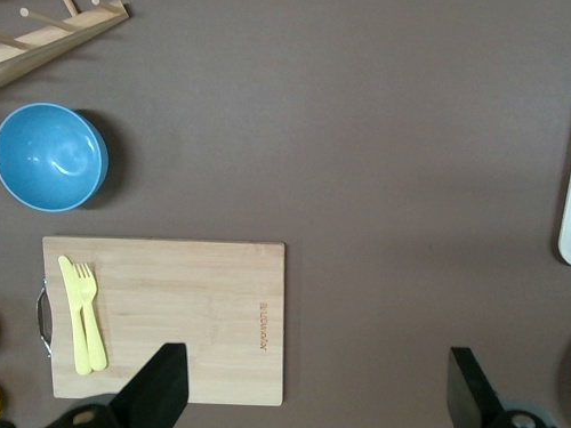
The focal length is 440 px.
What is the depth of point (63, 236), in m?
0.603
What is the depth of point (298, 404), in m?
0.646
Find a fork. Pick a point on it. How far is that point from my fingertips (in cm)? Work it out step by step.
Where the fingertips would meet: at (318, 371), depth ≈ 16.4 cm
Fork: at (87, 282), depth ≈ 60.5 cm
Forward = object depth - fingertip depth = 60.5 - 16.4 = 44.1 cm
Right of the fingertips ≈ -34.6 cm
Down from the fingertips ≈ 4.5 cm
Straight-line distance = √(forward² + right² + down²) = √(44.1² + (-34.6)² + 4.5²) = 56.2 cm
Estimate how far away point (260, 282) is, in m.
0.608
